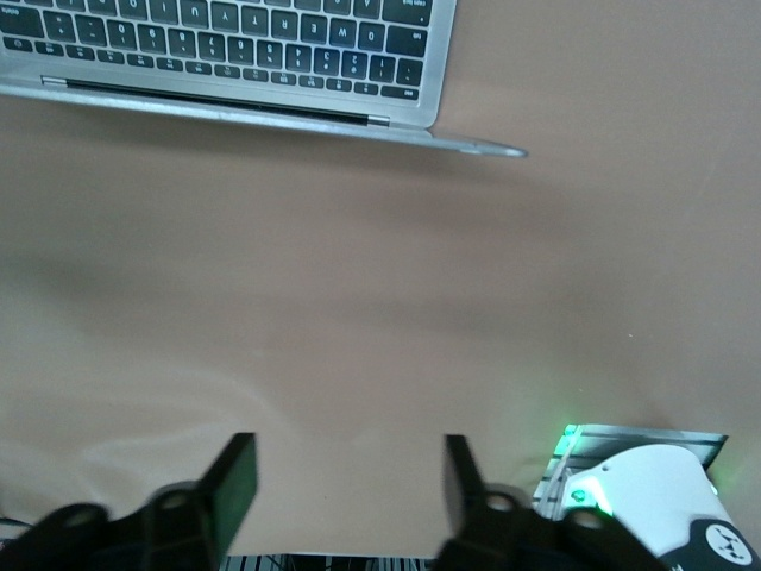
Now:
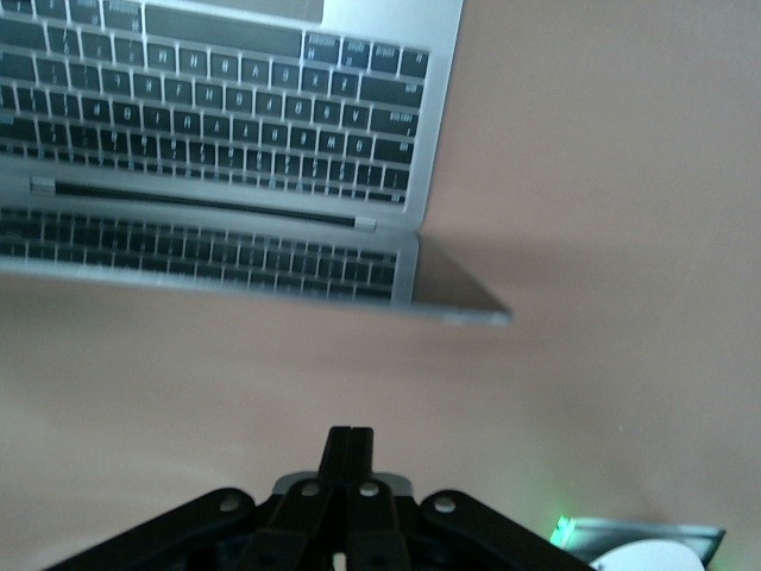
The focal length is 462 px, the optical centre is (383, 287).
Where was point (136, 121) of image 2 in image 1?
[142, 13]
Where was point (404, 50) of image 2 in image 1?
out of view
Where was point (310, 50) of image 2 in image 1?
out of view
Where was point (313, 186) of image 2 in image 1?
[325, 81]
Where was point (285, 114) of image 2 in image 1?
[295, 2]
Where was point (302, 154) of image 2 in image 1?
[313, 46]
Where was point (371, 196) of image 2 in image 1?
[384, 91]
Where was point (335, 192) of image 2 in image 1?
[348, 86]
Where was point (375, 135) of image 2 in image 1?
[387, 23]
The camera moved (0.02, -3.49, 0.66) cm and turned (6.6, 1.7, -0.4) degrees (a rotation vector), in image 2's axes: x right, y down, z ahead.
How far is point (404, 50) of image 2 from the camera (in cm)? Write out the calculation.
Match in image 1: out of view, so can't triangulate
Depth by eye ~ 29.0 cm
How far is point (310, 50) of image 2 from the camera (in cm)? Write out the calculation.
Match in image 1: out of view, so can't triangulate
Depth by eye ~ 28.6 cm
